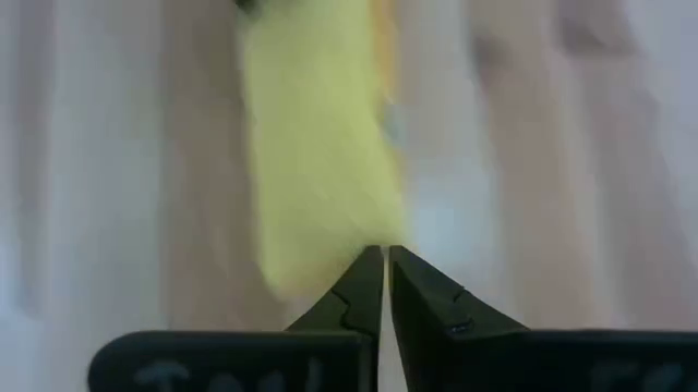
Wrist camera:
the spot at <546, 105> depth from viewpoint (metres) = 0.160
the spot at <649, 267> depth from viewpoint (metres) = 0.150
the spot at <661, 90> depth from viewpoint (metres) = 0.165
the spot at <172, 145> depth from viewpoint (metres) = 0.145
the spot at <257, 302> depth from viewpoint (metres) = 0.138
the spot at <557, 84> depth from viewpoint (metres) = 0.162
